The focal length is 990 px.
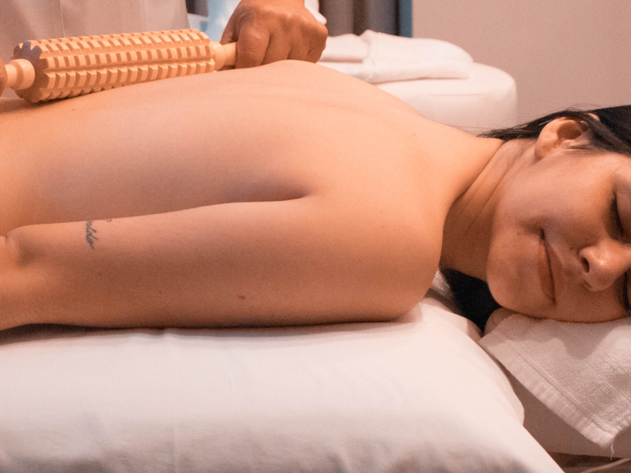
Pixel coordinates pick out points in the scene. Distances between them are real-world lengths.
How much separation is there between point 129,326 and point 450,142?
50 centimetres

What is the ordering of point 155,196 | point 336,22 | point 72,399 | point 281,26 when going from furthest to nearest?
point 336,22, point 281,26, point 155,196, point 72,399

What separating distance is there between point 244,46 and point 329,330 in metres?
0.44

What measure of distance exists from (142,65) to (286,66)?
19cm

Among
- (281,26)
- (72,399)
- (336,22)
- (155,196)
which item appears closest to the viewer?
(72,399)

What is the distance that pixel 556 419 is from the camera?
1.11 m

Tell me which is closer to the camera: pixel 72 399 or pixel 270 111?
pixel 72 399

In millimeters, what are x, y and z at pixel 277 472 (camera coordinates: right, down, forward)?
(-33, 195, 837)

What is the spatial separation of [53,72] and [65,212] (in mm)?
168

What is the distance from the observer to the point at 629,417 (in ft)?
3.53

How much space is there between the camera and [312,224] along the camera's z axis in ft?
3.16

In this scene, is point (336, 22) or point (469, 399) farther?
point (336, 22)

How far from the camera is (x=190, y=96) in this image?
3.71 ft

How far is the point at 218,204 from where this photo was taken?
1.02m

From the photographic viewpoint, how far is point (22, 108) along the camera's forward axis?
1.16 metres

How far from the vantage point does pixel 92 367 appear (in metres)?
0.90

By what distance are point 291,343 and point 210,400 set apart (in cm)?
14

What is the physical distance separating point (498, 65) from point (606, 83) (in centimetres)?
29

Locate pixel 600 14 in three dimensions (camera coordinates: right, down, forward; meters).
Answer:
(0.76, -0.60, 2.71)

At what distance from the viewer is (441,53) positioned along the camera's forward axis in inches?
82.6

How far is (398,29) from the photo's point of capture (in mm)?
2969

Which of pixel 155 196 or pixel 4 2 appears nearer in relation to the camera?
pixel 155 196

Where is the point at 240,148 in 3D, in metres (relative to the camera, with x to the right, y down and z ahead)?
(-0.08, -0.09, 1.05)
